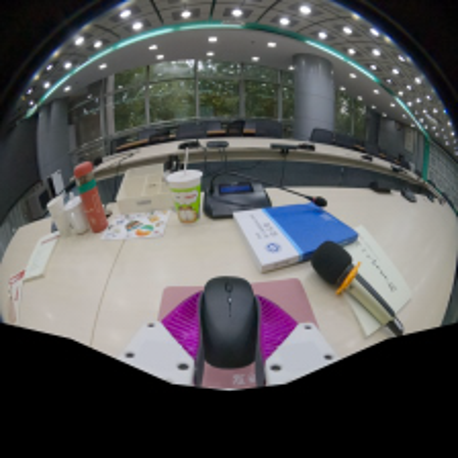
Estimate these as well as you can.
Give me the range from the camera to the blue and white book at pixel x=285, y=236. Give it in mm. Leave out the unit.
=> 397
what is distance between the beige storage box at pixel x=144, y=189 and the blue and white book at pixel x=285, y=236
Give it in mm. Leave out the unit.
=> 472
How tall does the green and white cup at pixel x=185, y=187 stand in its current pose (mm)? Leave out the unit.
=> 134
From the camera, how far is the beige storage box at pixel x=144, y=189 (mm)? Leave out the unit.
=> 553
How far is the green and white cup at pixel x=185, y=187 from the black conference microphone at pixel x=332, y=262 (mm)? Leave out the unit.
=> 355
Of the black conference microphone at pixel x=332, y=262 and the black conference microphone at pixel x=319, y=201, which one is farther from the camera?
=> black conference microphone at pixel x=319, y=201
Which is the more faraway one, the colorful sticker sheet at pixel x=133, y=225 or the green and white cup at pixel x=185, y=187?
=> colorful sticker sheet
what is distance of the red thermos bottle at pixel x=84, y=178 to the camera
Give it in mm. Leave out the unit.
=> 364
